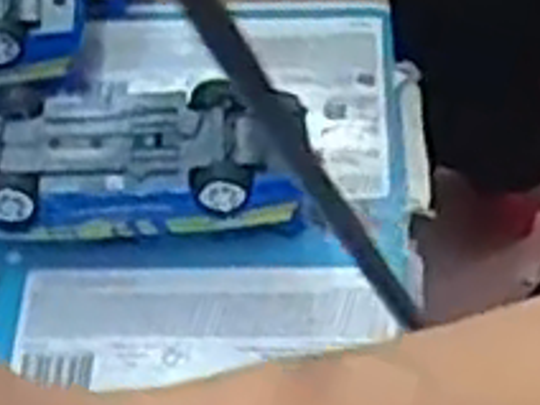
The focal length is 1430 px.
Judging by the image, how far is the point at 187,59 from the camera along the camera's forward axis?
0.608 metres

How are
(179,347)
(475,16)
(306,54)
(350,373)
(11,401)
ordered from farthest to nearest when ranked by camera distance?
(475,16), (306,54), (179,347), (350,373), (11,401)

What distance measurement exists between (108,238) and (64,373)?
0.051m

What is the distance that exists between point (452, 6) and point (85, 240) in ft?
2.048

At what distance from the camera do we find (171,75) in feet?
1.975

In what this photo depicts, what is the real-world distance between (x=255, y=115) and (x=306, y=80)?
8.5 centimetres

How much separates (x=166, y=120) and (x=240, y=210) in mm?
46

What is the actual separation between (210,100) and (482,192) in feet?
2.231

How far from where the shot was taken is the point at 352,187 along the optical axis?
0.551 meters

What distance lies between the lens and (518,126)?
113.6 centimetres

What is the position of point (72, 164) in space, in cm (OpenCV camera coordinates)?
(-7.0, -1.4, 50.6)

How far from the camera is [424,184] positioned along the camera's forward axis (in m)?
0.539

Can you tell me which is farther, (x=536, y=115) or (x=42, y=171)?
(x=536, y=115)

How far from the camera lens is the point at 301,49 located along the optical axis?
612 millimetres

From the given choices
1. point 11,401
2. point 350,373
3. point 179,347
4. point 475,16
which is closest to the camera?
point 11,401

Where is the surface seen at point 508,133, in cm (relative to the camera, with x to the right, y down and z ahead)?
(18.7, -5.4, 114.2)

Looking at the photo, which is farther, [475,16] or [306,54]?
[475,16]

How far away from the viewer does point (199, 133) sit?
518mm

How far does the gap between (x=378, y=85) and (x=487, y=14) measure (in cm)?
51.2

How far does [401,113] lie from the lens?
574 mm

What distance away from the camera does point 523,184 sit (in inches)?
45.97

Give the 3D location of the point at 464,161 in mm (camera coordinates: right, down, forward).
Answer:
(157, -33, 1165)
